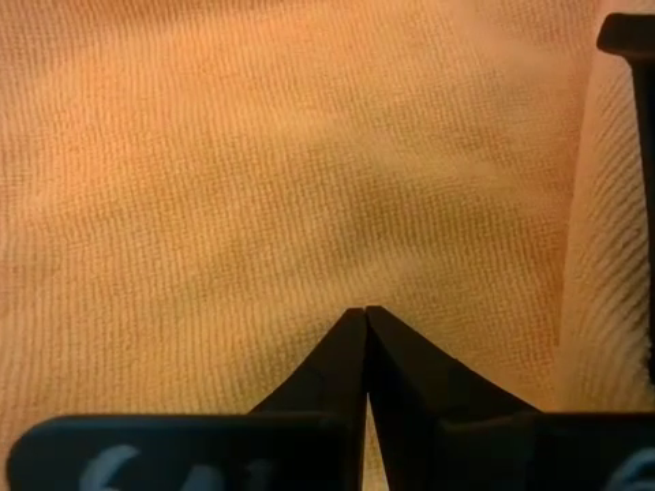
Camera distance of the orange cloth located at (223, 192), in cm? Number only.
12.6
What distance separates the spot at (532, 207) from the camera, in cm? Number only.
13.1
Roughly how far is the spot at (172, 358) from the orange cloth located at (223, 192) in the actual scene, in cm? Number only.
4.7
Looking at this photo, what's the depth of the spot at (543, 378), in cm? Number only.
11.7
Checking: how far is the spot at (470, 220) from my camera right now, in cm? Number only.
12.9
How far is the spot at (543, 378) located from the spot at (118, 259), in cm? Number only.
11.8
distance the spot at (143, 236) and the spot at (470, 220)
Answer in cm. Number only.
9.2
